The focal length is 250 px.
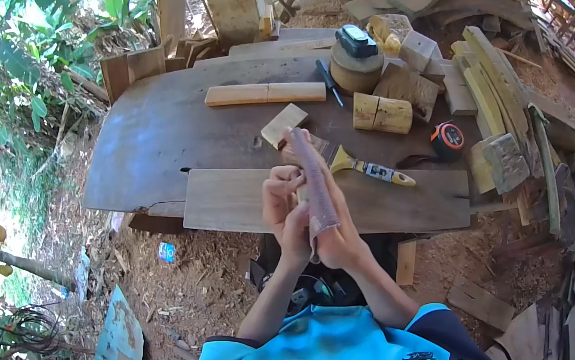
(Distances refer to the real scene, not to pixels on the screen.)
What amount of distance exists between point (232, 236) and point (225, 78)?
82.5 centimetres

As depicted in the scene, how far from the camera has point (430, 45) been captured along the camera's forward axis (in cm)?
38.1

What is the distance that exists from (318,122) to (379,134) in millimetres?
114

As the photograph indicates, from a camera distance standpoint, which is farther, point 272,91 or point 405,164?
point 272,91

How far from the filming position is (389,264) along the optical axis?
0.56 m

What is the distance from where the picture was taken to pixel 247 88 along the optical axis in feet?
1.53

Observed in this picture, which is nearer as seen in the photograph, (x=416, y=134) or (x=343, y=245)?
(x=343, y=245)

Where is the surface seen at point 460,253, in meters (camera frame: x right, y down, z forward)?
(0.876, 0.379, 0.995)

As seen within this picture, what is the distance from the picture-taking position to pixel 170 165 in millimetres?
448

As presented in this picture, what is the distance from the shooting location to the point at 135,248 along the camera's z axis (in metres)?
1.53

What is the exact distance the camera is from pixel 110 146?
0.48 metres

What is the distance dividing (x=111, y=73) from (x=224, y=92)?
1.227 ft

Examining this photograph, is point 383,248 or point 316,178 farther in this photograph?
point 383,248

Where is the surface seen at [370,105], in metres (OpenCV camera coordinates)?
(0.140, -0.125, 0.391)

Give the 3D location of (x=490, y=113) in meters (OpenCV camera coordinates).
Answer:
(0.402, -0.127, 0.355)

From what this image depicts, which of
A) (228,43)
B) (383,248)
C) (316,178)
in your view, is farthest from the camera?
(228,43)

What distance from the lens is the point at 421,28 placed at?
156.8 centimetres

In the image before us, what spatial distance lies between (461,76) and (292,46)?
41.9cm

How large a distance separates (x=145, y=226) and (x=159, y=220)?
0.335 ft

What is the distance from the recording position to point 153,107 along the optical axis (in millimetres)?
502

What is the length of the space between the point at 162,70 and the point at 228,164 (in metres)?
0.39

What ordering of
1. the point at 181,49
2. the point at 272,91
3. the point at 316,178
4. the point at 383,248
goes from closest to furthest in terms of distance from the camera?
the point at 316,178
the point at 272,91
the point at 383,248
the point at 181,49

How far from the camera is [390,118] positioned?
0.39 m
